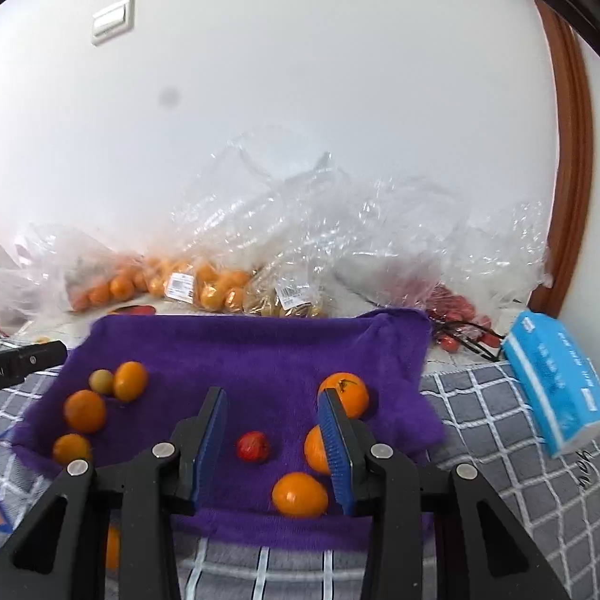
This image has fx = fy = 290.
Query: Does the width of the small red fruit at pixel (253, 446) exceed 4 cm?
A) Yes
B) No
Result: B)
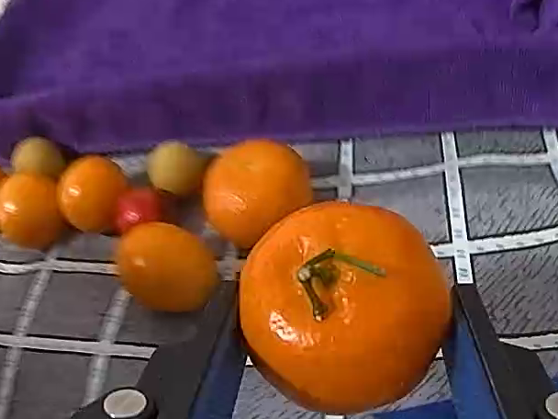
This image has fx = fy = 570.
Query: Does the width of the stemmed tangerine at pixel (345, 307) exceed 2 cm?
A) Yes
B) No
Result: A)
